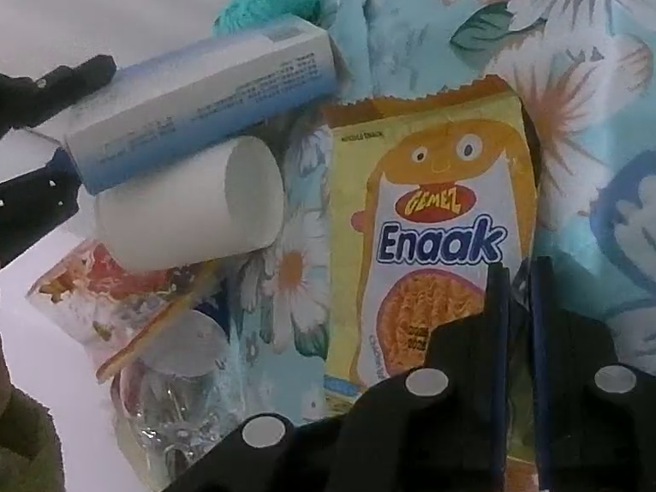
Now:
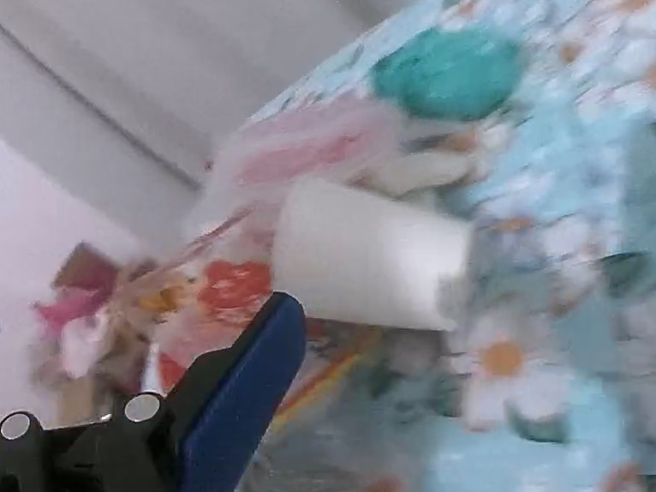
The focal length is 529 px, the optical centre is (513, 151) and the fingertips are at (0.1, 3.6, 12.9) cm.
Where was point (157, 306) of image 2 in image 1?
[55, 289]
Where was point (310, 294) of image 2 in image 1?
[136, 249]
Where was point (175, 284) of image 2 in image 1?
[71, 268]
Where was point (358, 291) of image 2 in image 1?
[168, 236]
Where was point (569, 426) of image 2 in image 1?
[326, 335]
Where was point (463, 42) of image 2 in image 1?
out of view
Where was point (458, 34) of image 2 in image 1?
out of view
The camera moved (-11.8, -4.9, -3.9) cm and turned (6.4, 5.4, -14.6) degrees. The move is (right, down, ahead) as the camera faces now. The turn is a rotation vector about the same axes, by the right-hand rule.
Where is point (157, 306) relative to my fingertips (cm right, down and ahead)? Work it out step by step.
Match in image 1: (55, 289)
Lens distortion: too large to triangulate
Estimated depth: about 22.2 cm
Right of the camera: about -18.7 cm
Down from the camera: about 8.1 cm
From the fingertips = (right, down, depth) - fingertips = (-18.7, 8.1, 22.2) - (0.1, 3.6, 12.9) = (-18.8, 4.5, 9.3) cm
Would the fingertips close on that exact spot? no
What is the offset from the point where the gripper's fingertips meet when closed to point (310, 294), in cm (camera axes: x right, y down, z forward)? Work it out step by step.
Match in image 1: (136, 249)
Lens distortion: too large to triangulate
Estimated depth: about 21.5 cm
Right of the camera: about -9.0 cm
Down from the camera: about 6.3 cm
From the fingertips = (right, down, depth) - fingertips = (-9.0, 6.3, 21.5) - (0.1, 3.6, 12.9) = (-9.1, 2.7, 8.6) cm
Would the fingertips close on that exact spot? no
